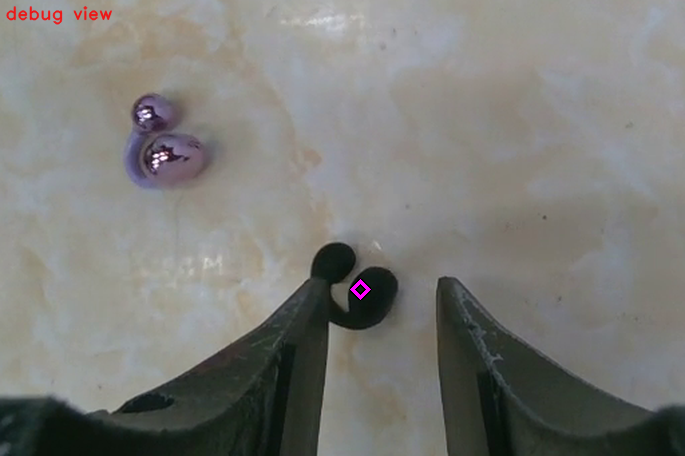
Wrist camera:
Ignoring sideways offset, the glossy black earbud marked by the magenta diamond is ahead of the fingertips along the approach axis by 1.3 cm.
